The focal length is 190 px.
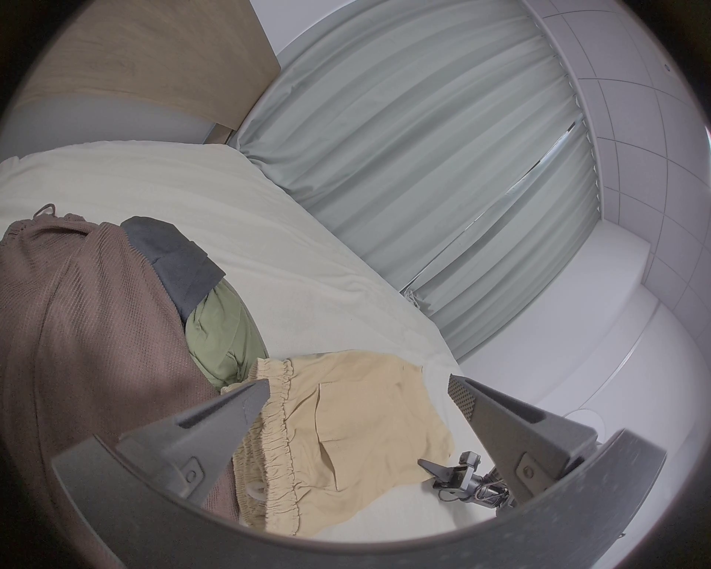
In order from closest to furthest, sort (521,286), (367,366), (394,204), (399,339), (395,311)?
(367,366), (399,339), (395,311), (394,204), (521,286)

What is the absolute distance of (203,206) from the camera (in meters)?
0.321

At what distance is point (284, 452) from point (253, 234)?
43.5cm

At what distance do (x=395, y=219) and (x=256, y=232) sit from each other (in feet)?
2.909

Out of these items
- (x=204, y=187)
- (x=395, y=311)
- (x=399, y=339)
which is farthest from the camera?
(x=395, y=311)

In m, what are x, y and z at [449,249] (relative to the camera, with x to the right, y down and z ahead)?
(0.661, -0.249, 1.266)

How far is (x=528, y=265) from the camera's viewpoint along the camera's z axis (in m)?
1.403

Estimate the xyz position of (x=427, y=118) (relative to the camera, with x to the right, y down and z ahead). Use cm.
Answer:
(40.1, -92.2, 82.0)

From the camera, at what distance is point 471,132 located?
0.852m

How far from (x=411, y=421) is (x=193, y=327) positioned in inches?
15.39

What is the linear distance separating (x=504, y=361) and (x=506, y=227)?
4.575 ft

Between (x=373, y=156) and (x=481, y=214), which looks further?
(x=481, y=214)

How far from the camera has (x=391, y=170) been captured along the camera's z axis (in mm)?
962

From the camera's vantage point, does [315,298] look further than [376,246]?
No

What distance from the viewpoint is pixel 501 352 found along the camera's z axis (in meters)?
1.699

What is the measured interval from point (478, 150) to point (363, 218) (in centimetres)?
85.9

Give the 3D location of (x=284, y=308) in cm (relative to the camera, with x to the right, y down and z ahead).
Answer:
(-12.9, 4.4, 33.8)

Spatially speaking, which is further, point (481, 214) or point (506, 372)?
point (506, 372)

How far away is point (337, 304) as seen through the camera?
20.13 inches

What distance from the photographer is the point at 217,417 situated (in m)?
0.046

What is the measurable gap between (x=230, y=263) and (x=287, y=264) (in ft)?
0.535

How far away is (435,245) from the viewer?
4.096 ft

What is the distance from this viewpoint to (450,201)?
1.082 meters
